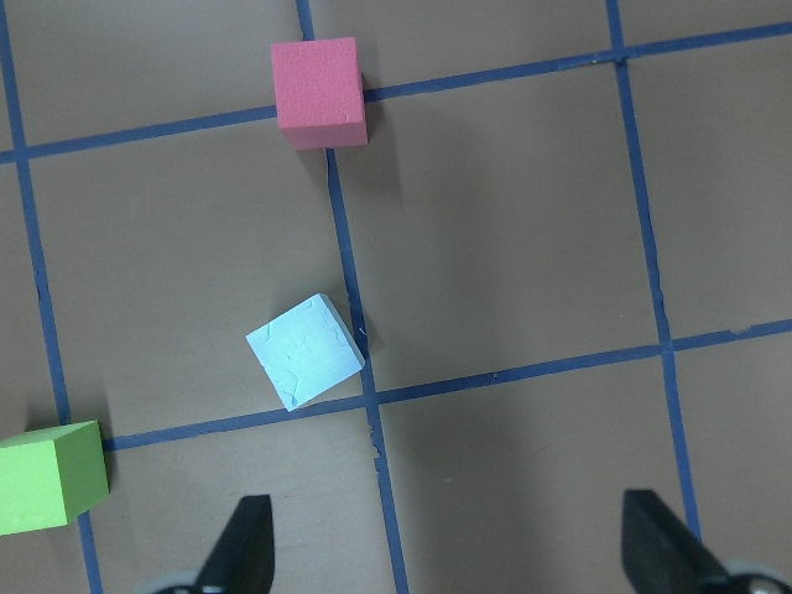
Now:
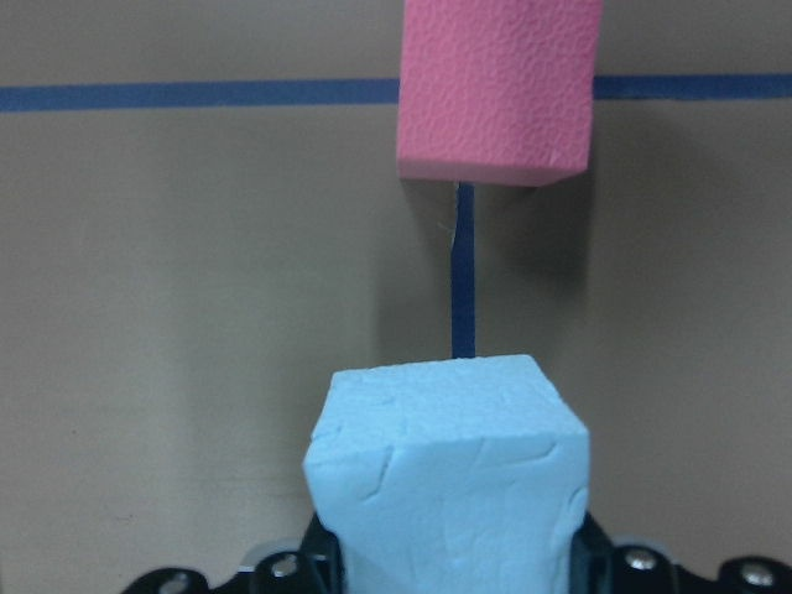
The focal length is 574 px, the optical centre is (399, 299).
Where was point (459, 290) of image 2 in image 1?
[335, 203]
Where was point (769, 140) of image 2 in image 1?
[478, 103]
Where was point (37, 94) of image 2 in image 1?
[107, 137]
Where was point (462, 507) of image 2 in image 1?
moved
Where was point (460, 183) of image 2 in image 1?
[326, 148]
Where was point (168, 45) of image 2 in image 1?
[170, 103]
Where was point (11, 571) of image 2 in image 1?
[114, 396]
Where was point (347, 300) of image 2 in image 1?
[277, 217]
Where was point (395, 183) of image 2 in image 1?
[294, 155]
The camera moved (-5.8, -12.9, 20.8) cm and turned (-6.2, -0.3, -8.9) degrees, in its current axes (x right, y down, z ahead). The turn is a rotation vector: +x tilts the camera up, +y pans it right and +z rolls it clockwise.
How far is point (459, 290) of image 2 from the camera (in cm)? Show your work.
In image 1: (335, 203)
Lens distortion: small
Corrected for the turn = (335, 203) rotated by (6.2, 0.3, 8.9) degrees = (357, 129)
Disparity in y = 129 - 290 = -161 px
Pixels from centre = 129 - 299 = -170 px
Depth = (focal length * move down - pixels from centre * move ahead) / disparity = (574 * (-12.9) - (-170) * 20.8) / (-161) = (-7404.6 - (-3536)) / (-161) = -3868.6 / (-161) = 24.0 cm
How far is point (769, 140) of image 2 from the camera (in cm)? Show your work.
In image 1: (478, 103)
Lens distortion: small
Corrected for the turn = (478, 103) rotated by (6.2, 0.3, 8.9) degrees = (520, 47)
Disparity in x = 520 - 769 = -249 px
Pixels from centre = 520 - 399 = 121 px
Depth = (focal length * move right - pixels from centre * move ahead) / disparity = (574 * (-5.8) - 121 * 20.8) / (-249) = (-3329.2 - 2516.8) / (-249) = -5846 / (-249) = 23.5 cm
